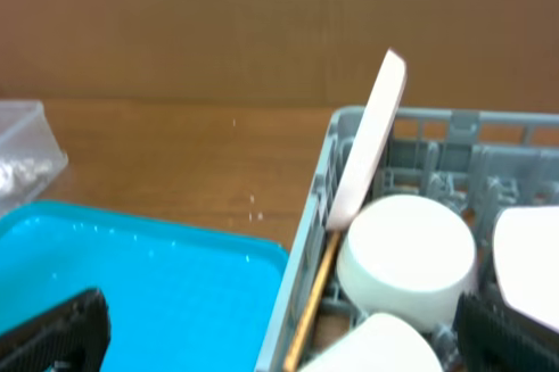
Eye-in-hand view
Q: fingertips to the wooden stick, forward component along the tool axis only?
A) 57 mm
B) 99 mm
A: B
Q: What planar nudge makes the fingers point straight at the wooden stick?
A) 6 mm right / 143 mm down
B) 6 mm right / 143 mm up
A: A
